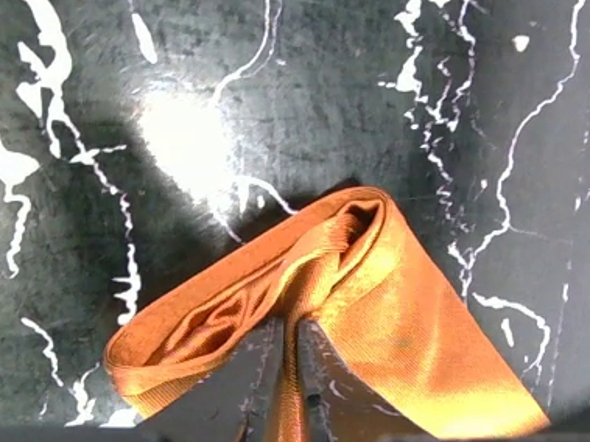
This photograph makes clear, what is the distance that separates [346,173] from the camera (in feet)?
0.525

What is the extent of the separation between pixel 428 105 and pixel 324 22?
37 millimetres

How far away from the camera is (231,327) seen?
0.140 m

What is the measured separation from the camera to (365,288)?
0.519ft

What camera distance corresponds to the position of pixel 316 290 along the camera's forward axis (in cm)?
15.0

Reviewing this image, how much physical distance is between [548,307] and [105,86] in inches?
6.00

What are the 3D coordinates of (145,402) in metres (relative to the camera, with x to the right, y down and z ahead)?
(-0.035, 0.043, 0.140)

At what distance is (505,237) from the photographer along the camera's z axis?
18.4cm

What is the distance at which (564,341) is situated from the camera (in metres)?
0.205

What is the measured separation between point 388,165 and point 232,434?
10.0 centimetres

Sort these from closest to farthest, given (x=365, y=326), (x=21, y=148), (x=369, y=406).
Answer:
(x=369, y=406) < (x=21, y=148) < (x=365, y=326)

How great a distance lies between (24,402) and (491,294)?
0.445ft

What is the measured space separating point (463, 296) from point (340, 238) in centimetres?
5.4

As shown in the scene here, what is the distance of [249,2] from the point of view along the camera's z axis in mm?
141

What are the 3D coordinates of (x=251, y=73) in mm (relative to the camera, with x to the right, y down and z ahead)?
(-10, -34, 145)

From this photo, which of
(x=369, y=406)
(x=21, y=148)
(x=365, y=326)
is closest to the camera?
(x=369, y=406)

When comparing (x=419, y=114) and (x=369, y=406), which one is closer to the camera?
(x=369, y=406)

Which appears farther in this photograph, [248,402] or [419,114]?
[419,114]

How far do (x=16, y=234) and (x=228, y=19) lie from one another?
0.067m

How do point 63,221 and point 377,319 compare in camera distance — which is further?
point 377,319

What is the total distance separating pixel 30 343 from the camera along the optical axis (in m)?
0.140

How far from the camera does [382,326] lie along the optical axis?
0.535 ft

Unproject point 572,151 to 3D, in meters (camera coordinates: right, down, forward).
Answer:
(0.085, -0.021, 0.186)
